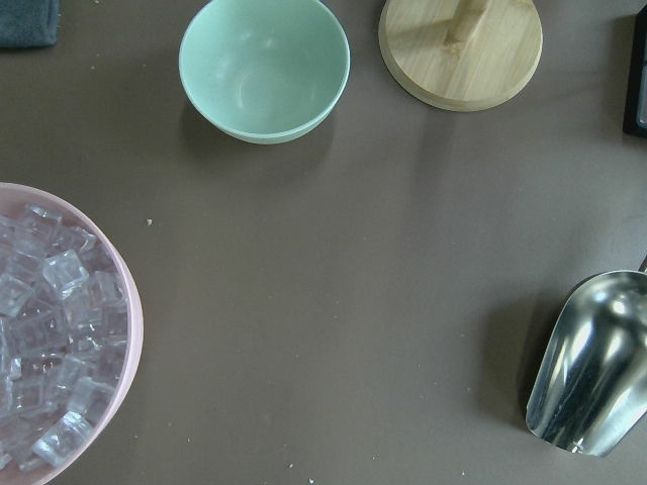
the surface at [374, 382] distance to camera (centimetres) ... 37.7
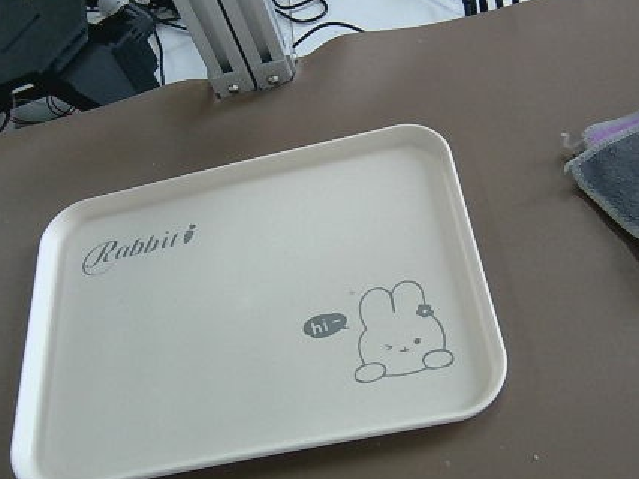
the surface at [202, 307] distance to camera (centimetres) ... 46.7
